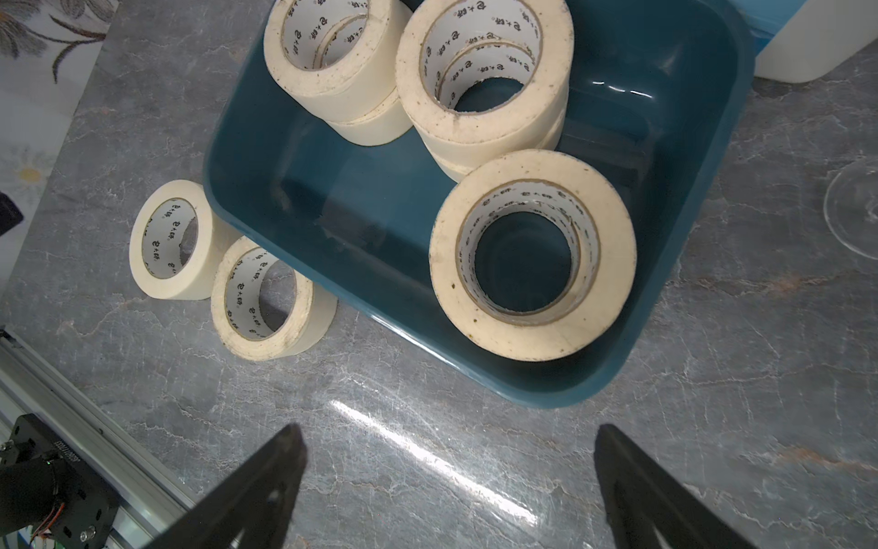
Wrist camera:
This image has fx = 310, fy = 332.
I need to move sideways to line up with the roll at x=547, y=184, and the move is 5.8 cm right.
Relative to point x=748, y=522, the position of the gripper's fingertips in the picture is higher.
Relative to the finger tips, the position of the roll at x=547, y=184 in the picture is higher.
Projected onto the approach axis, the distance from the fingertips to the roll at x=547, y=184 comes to 11.9 cm.
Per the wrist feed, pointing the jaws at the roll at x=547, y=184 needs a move up.
